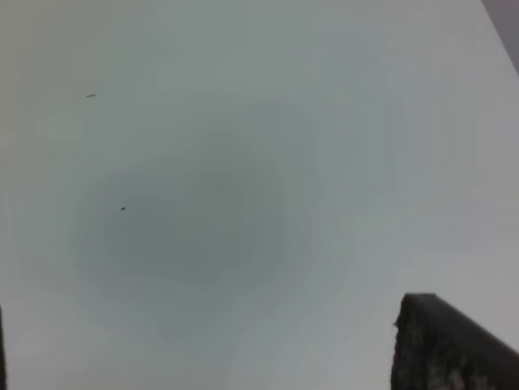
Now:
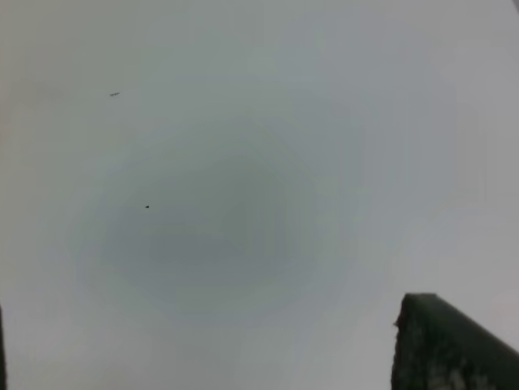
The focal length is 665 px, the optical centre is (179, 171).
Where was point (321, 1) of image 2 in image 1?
[297, 6]
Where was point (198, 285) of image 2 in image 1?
[172, 288]
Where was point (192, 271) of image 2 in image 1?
[166, 274]
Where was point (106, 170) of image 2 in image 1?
[81, 172]
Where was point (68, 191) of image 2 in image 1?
[42, 193]
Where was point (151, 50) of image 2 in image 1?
[128, 53]
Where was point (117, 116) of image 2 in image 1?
[93, 118]
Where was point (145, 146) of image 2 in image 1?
[120, 148]
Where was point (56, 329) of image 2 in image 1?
[27, 333]
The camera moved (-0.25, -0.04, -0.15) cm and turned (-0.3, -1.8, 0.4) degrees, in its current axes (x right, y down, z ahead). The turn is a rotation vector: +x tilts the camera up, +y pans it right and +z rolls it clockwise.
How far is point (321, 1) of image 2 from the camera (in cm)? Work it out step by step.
Same point in image 1: (297, 6)
Lens distortion: small
Corrected for the turn = (297, 6) rotated by (0.3, 1.8, -0.4) degrees = (318, 0)
Shift in x = 318 - 321 = -3 px, too small to triangulate
Estimated depth: about 61.5 cm
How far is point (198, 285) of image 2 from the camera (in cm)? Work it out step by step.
Same point in image 1: (172, 288)
Lens distortion: small
Corrected for the turn = (172, 288) rotated by (0.3, 1.8, -0.4) degrees = (194, 284)
Shift in x = 194 - 198 = -4 px, too small to triangulate
Estimated depth: about 42.9 cm
